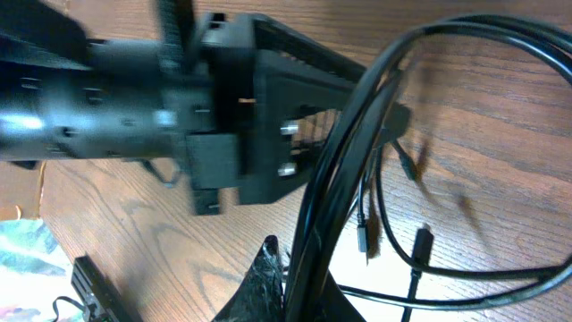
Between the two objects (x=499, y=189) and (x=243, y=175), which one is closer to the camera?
(x=243, y=175)

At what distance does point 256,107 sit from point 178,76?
0.03m

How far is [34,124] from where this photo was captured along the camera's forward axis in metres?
0.12

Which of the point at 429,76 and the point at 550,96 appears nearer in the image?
the point at 550,96

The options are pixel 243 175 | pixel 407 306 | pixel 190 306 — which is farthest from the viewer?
pixel 190 306

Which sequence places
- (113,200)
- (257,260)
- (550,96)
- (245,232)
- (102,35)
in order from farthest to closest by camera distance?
(102,35) > (113,200) > (245,232) > (550,96) > (257,260)

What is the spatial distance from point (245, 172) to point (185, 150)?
27 mm

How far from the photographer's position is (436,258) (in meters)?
0.22

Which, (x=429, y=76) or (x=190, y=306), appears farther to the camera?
(x=190, y=306)

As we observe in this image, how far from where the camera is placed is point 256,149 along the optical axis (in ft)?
0.40

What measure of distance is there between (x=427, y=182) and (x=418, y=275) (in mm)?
73

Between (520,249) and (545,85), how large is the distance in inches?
4.24

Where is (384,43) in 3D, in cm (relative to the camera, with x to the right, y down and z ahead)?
(8.7, -10.0, 24.7)

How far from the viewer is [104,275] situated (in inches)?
22.17

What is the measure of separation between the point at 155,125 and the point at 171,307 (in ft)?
1.29

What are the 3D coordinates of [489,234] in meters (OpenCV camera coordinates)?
(0.143, 0.052, 0.199)

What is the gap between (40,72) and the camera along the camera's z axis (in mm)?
116

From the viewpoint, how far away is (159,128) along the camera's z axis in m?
0.12

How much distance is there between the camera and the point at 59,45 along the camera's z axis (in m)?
0.11

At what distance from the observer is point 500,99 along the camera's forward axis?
19.8 cm

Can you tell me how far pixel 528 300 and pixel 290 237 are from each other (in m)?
0.19

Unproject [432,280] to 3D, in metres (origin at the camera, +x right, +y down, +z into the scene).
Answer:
(0.113, 0.092, 0.219)

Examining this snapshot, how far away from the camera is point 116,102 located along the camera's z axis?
4.72 inches
